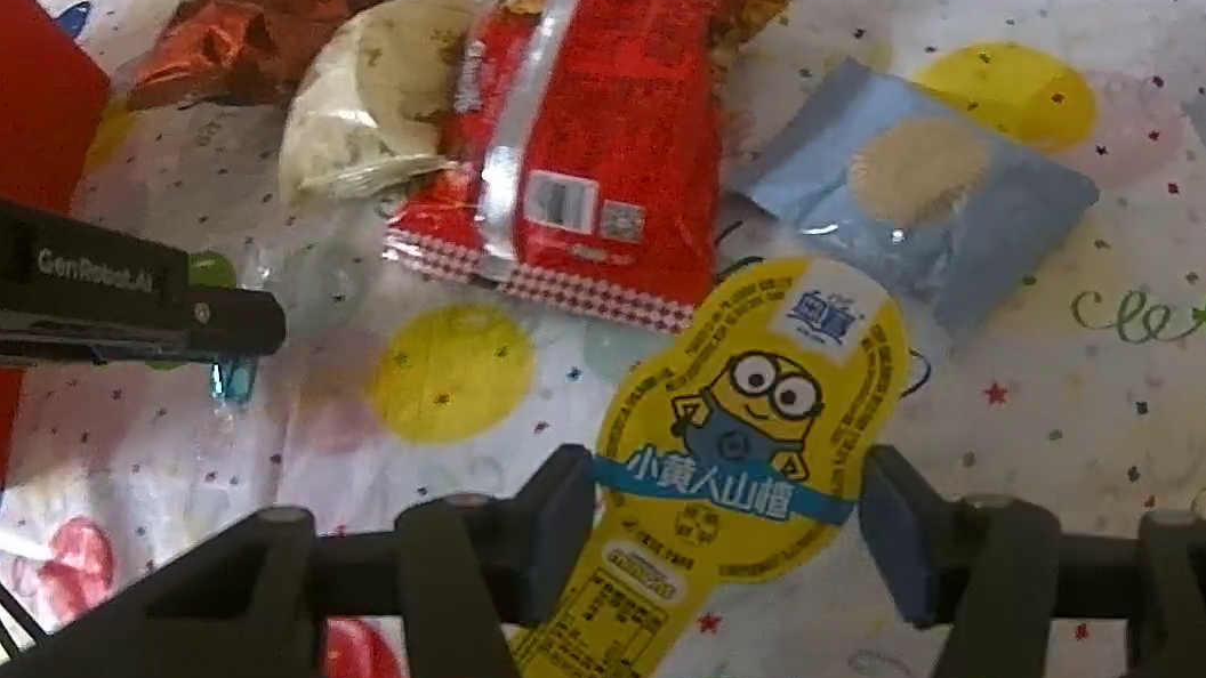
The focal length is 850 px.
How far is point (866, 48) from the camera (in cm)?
25.6
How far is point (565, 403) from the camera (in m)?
0.218
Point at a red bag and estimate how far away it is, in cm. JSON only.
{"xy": [573, 196], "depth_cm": 22.4}
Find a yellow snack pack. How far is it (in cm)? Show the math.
Position in the image: (732, 444)
Edge pixels: (611, 404), (782, 574)
Size in the image = √((782 − 611)² + (574 − 404)²) = 241 px
Physical size ≈ 4.4 cm
Depth = focal length × physical size / size in the image = 850 × 4.4 / 241 = 15.5 cm
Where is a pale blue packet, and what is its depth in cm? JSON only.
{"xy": [948, 212], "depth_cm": 20.2}
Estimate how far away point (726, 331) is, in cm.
16.1
